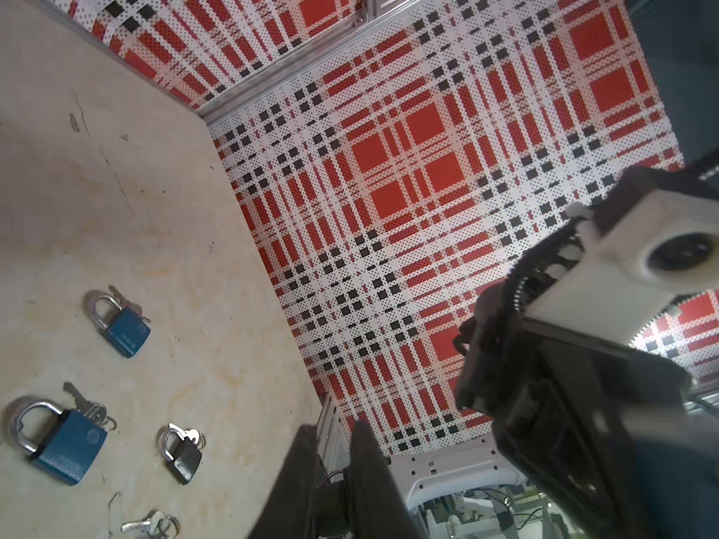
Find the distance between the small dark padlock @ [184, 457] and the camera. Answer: 309 millimetres
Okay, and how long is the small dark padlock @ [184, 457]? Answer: 48 millimetres
